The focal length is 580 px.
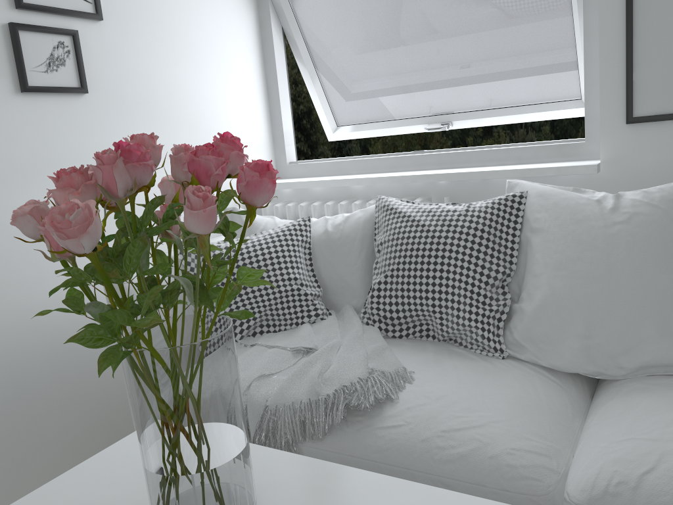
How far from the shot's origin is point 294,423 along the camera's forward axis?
141 centimetres

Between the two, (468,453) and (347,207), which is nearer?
(468,453)

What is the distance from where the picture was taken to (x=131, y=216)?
77 cm

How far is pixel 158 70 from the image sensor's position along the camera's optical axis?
2.14 m

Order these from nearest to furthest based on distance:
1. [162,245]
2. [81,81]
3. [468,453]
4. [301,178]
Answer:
1. [468,453]
2. [81,81]
3. [162,245]
4. [301,178]

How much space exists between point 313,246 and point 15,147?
37.4 inches

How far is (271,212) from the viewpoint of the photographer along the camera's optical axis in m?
2.51

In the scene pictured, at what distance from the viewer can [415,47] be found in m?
2.52

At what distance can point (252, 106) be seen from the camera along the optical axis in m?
2.61

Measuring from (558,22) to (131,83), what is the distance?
1.60 m

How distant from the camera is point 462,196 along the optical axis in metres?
2.19

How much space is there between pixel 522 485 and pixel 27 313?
1.44 metres

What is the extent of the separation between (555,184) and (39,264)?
169cm

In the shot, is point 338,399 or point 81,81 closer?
point 338,399

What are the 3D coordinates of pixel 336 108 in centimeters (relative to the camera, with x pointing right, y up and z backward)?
(0, 72, -291)

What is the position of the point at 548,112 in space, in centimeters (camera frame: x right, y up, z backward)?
(89, 59, -245)

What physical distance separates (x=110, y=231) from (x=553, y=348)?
4.74 feet

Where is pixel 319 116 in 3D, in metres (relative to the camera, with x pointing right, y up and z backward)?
(-0.08, 0.69, -2.95)

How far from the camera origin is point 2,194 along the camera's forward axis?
5.46 feet

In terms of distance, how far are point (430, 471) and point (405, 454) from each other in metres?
0.07

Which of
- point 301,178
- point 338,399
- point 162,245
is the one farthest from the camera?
point 301,178

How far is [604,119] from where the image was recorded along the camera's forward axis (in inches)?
74.4

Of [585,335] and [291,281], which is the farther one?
[291,281]
